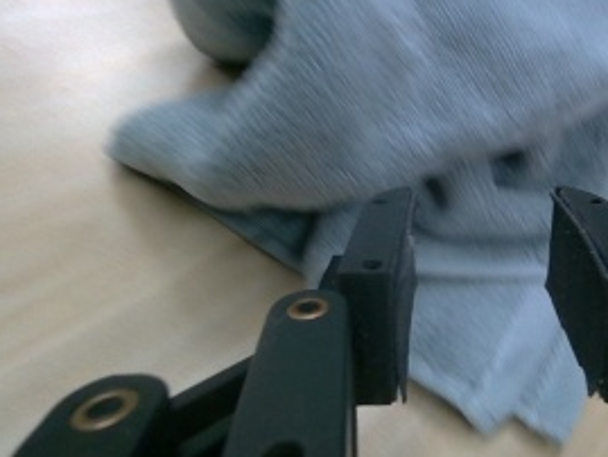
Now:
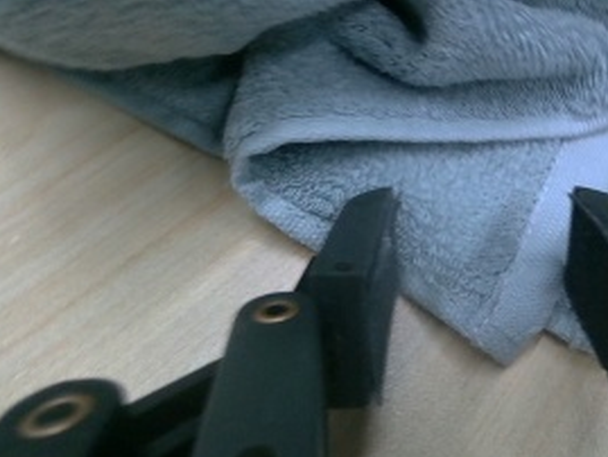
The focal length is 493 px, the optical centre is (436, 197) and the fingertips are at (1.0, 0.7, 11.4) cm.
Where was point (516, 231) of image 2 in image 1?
[495, 341]
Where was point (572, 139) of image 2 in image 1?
[539, 278]
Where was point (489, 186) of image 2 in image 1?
[478, 310]
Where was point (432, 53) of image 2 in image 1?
[449, 213]
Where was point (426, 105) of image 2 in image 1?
[440, 249]
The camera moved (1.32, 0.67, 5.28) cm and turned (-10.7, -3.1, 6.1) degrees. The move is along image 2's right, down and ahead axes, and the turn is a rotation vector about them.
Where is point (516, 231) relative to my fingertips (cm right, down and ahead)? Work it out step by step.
Match in image 1: (495, 341)
Lens distortion: small
Corrected for the turn = (495, 341) rotated by (10.7, 3.1, -6.1) degrees = (530, 238)
Parallax in x = 530 − 516 = 14 px
Pixels from centre = 530 − 436 = 94 px
Depth = (focal length × move right − pixels from centre × move ahead) / parallax = (493 × 1.32 − 94 × 5.28) / 14 = (650.76 − 496.32) / 14 = 154.44 / 14 = 11.0 cm
Right of the camera = (x − centre x) × depth / focal length = (516 − 436) × 11.0 / 493 = 1.8 cm
Down from the camera = (y − centre y) × depth / focal length = (231 − 197) × 11.0 / 493 = 0.8 cm
Offset = (right, down, depth) − fingertips = (1.8, 0.8, 11.0) − (1.0, 0.7, 11.4) = (0.8, 0.1, -0.4) cm
Would closing now pinch that exact spot? yes
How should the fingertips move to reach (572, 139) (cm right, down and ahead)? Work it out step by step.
Match in image 1: (539, 278)
Lens distortion: small
Corrected for the turn = (539, 278) rotated by (10.7, 3.1, -6.1) degrees = (569, 173)
Parallax in y = 173 − 139 = 34 px
Pixels from centre = 173 − 197 = -24 px
Depth = (focal length × move down − pixels from centre × move ahead) / parallax = (493 × 0.67 − (-24) × 5.28) / 34 = (330.31 − (-126.72)) / 34 = 457.03 / 34 = 13.4 cm
Right of the camera = (x − centre x) × depth / focal length = (572 − 436) × 13.4 / 493 = 3.7 cm
Down from the camera = (y − centre y) × depth / focal length = (139 − 197) × 13.4 / 493 = -1.6 cm
Offset = (right, down, depth) − fingertips = (3.7, -1.6, 13.4) − (1.0, 0.7, 11.4) = (2.7, -2.3, 2.0) cm
Would closing now pinch that exact spot? no
